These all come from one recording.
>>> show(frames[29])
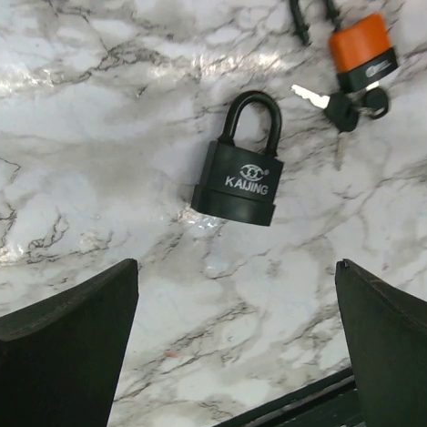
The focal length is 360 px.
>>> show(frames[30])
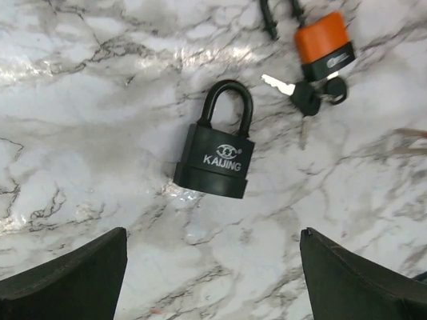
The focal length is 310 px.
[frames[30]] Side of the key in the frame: right.
